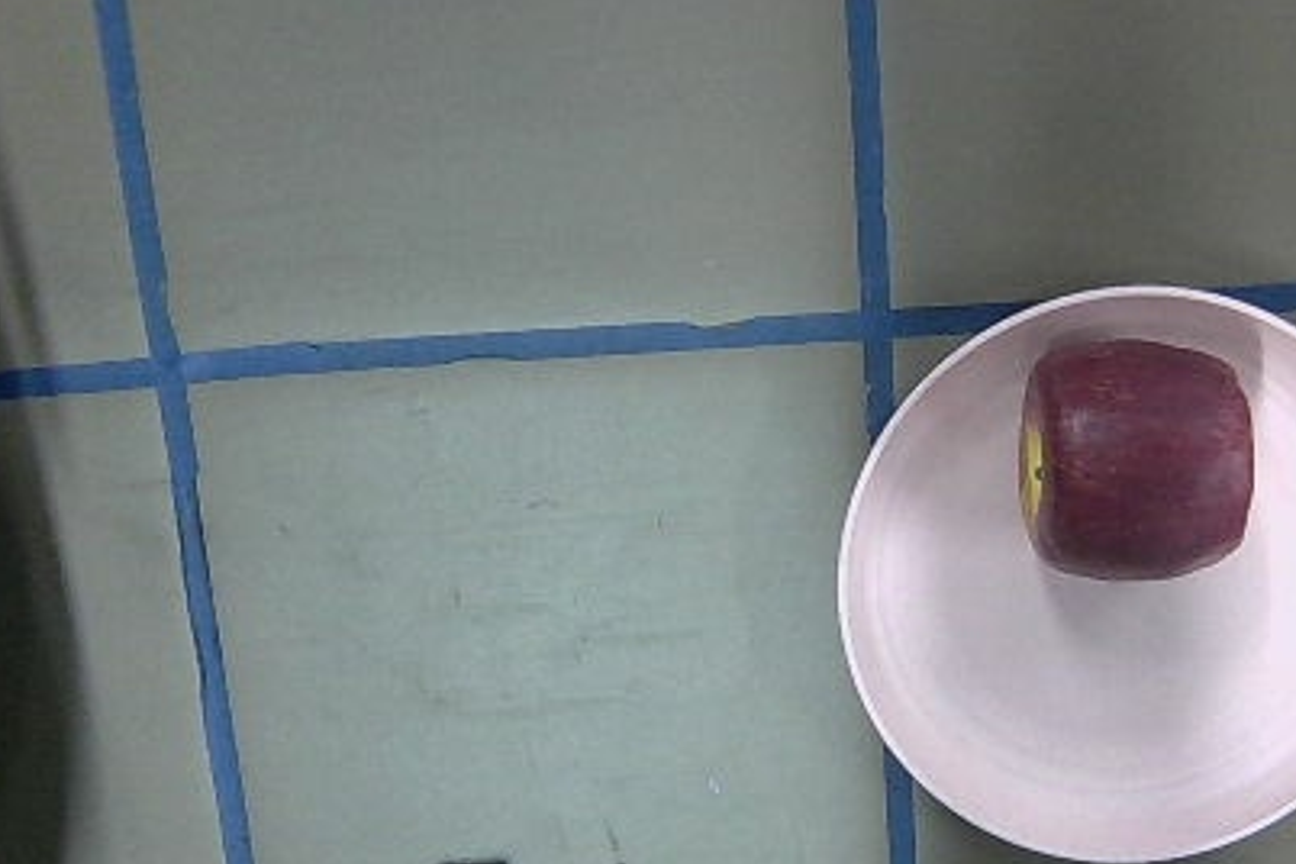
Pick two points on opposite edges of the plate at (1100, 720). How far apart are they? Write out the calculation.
Real size: about 19.9 cm
Edge pixels: (1133, 288), (1133, 862)
Apparent size = 862 - 288 = 574 px
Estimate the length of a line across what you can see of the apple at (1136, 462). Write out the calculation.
Real size: about 7.3 cm
Edge pixels: (1136, 340), (1136, 578)
Apparent size = 578 - 340 = 238 px
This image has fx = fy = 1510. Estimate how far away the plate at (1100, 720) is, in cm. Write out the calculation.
Distance = focal length * real size / apparent size = 1510 * 19.9 / 574 = 52.4 cm
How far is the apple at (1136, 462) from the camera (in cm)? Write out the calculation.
Distance = focal length * real size / apparent size = 1510 * 7.3 / 238 = 46.3 cm
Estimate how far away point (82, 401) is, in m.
0.509
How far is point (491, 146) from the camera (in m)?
0.494
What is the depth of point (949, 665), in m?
0.528
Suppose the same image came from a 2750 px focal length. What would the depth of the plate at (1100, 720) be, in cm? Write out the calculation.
Distance = focal length * real size / apparent size = 2750 * 19.9 / 574 = 95.3 cm
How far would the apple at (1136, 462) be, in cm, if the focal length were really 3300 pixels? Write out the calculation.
Distance = focal length * real size / apparent size = 3300 * 7.3 / 238 = 101.2 cm
